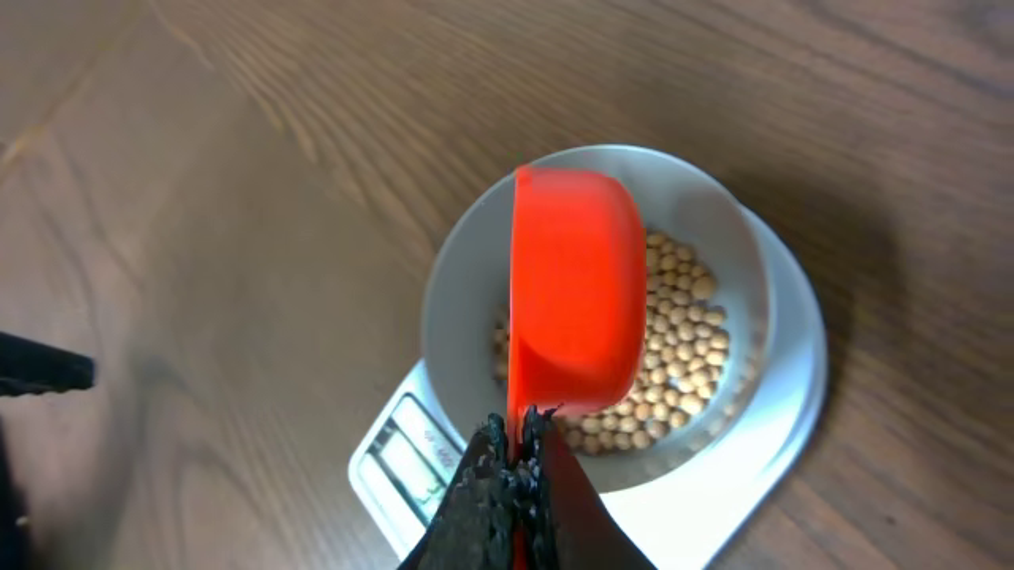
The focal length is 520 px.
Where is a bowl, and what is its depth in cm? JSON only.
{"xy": [688, 208], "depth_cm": 17.9}
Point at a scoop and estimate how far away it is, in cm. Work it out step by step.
Position in the image: (579, 230)
Opposite edges: (575, 413), (580, 171)
Apparent size = √((580 − 575)² + (413 − 171)²) = 242 px
True size ≈ 5.2 cm
Depth = focal length × true size ÷ apparent size = 520 × 5.2 ÷ 242 = 11.2 cm
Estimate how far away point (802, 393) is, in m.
0.175
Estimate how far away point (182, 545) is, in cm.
33.0
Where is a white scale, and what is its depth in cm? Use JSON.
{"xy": [682, 513], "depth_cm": 19.0}
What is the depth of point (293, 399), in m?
0.325
